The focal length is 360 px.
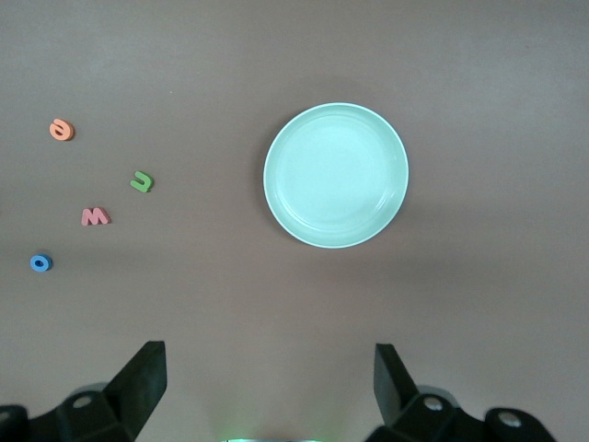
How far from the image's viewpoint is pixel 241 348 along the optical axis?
57.6 centimetres

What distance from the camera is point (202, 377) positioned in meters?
0.588

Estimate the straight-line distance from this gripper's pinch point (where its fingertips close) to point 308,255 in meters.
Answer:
0.375

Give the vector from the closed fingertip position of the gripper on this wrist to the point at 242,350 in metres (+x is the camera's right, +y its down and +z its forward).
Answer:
(-0.077, 0.148, 0.413)

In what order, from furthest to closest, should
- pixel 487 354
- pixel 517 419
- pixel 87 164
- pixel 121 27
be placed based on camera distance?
1. pixel 487 354
2. pixel 87 164
3. pixel 121 27
4. pixel 517 419

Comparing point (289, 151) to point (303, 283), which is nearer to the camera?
point (289, 151)

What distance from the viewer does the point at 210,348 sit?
1.881 feet

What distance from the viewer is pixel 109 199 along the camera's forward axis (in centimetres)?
49.7

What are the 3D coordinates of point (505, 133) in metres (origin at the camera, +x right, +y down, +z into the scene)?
(0.300, -0.128, 0.506)

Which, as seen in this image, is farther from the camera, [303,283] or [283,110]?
[303,283]

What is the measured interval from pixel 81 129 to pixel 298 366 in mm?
480

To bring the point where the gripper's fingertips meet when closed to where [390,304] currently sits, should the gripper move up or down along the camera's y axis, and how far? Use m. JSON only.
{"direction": "down", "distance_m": 0.071}

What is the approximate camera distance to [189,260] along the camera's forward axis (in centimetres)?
52.9

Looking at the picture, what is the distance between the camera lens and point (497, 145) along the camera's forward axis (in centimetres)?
51.1

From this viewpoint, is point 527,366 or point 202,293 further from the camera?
point 527,366

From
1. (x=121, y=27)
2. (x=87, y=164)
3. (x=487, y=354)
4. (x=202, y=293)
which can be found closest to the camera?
(x=121, y=27)

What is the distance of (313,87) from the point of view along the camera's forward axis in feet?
1.553

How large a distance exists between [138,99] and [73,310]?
0.335m

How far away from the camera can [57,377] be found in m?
0.572

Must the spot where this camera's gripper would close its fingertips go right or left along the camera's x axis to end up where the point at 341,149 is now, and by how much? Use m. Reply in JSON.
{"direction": "right", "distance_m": 0.073}

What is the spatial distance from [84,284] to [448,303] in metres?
0.568

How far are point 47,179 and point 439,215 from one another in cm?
56.0

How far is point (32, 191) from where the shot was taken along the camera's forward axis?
1.597ft

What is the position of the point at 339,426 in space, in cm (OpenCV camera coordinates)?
(7.6, 36.5, 63.2)

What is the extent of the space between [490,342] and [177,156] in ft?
1.922

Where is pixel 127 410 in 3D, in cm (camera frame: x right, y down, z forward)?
(-5.6, 6.2, 11.6)

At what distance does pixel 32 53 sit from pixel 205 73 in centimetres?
21.3
